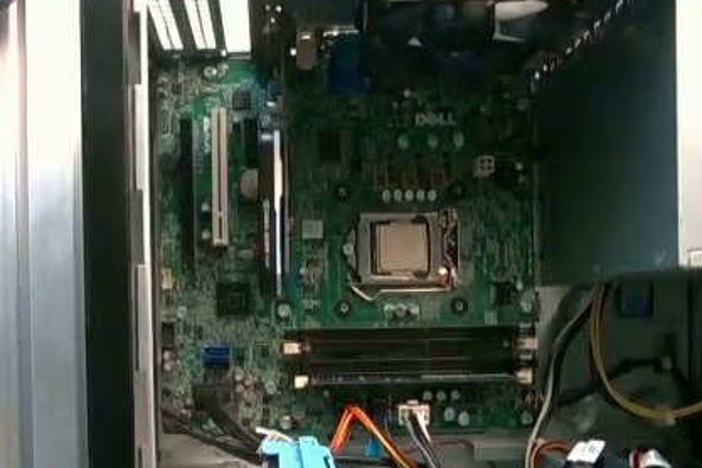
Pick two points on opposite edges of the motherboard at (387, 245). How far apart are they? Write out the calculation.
True size ~ 24.2 cm
Edge pixels: (160, 249), (534, 243)
Size in the image = sqrt((534 - 160)**2 + (249 - 243)**2) = 374 px
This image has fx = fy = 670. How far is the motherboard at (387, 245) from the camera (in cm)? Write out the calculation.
Depth = focal length * true size / size in the image = 670 * 24.2 / 374 = 43.4 cm
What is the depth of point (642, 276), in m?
0.34
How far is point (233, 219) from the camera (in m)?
0.43
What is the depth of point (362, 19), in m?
0.35
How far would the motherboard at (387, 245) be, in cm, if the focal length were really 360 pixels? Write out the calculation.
Depth = focal length * true size / size in the image = 360 * 24.2 / 374 = 23.3 cm
